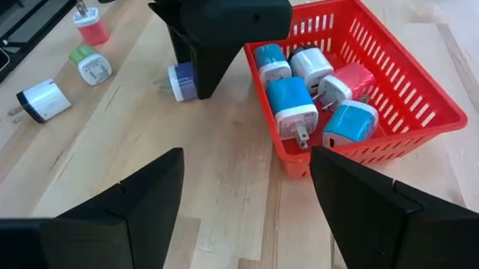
**Lateral offset, tool tip to the red basket at pixel (432, 104)? Give it in cm.**
right: 11.9 centimeters

**If the hand keeps moving straight where it points, how far until the fingertips are level with the red basket at pixel (432, 104)? Give it in cm.**
6.8 centimeters

